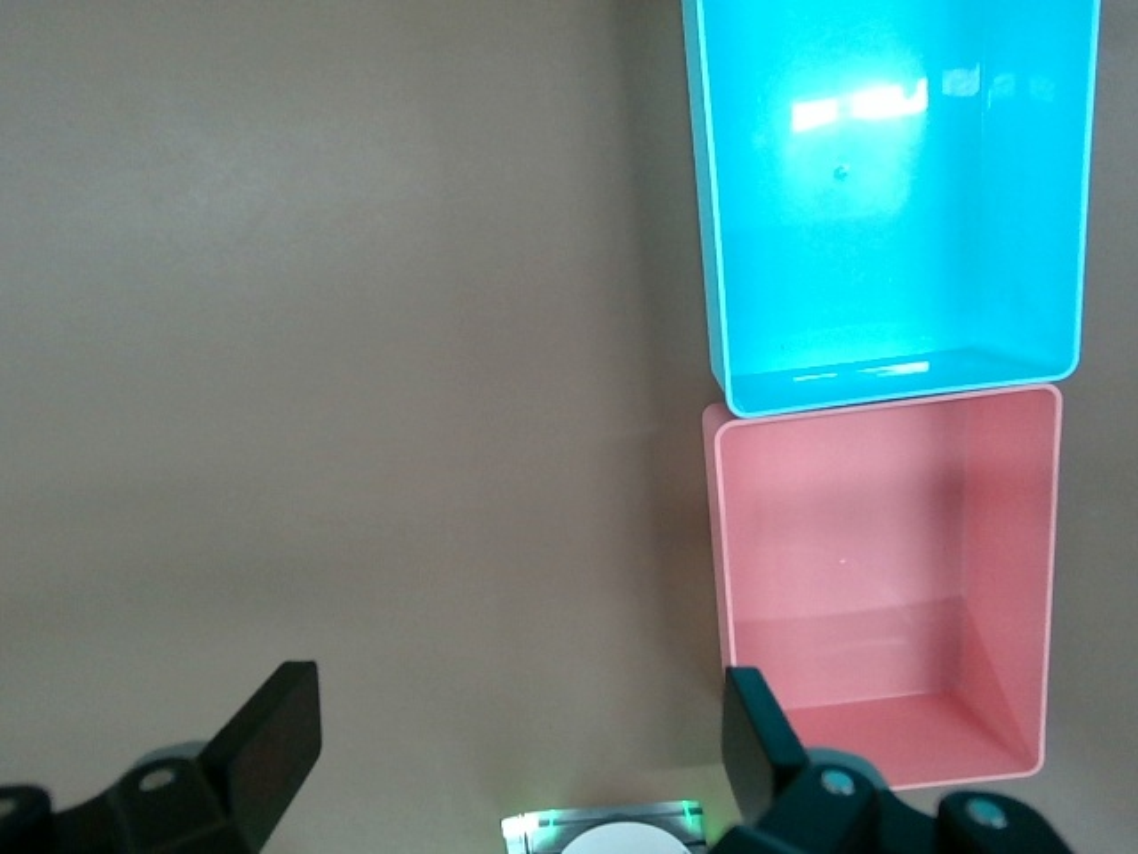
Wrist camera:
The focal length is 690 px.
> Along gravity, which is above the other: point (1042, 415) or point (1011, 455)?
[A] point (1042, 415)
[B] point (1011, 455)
A
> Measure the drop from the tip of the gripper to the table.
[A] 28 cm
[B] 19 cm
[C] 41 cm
C
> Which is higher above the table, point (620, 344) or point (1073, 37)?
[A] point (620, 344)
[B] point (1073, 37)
B
